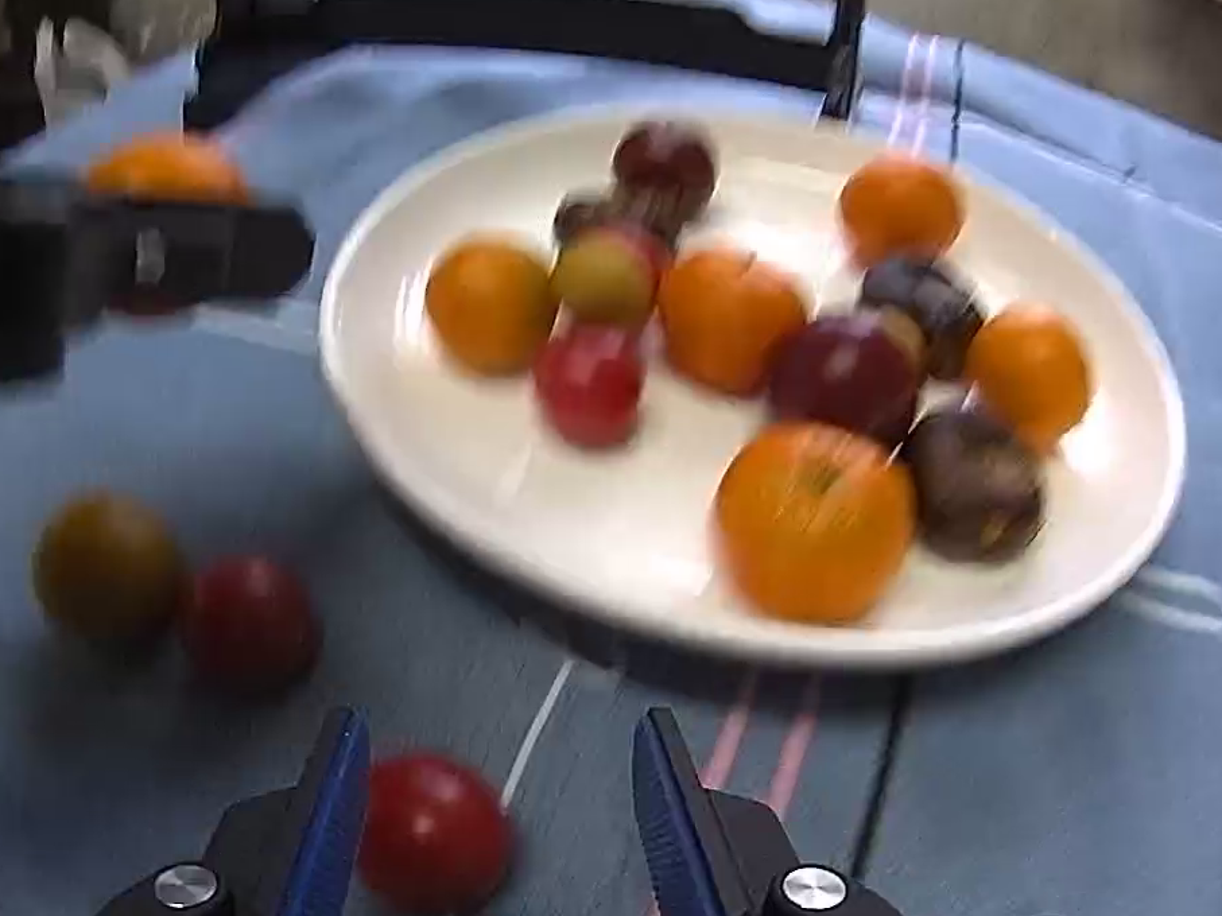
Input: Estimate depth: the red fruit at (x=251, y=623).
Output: I'd say 170mm.
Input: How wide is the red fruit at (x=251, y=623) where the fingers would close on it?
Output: I'd say 31mm.
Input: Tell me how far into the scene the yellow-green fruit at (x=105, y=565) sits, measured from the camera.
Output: That's 175mm.
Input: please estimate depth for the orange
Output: 126mm.
